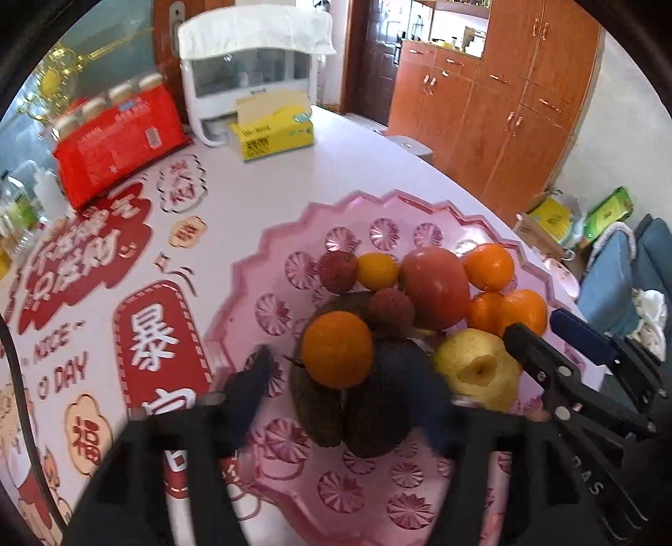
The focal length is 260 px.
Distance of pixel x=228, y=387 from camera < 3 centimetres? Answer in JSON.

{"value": false}

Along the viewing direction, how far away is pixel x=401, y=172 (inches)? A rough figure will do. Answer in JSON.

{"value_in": 15}

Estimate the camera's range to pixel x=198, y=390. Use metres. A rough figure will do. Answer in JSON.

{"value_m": 0.17}

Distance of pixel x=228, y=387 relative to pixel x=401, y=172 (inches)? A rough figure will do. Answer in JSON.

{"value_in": 16}

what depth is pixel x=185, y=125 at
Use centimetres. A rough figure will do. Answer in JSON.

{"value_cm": 44}

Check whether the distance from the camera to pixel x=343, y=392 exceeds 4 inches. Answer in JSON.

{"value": true}

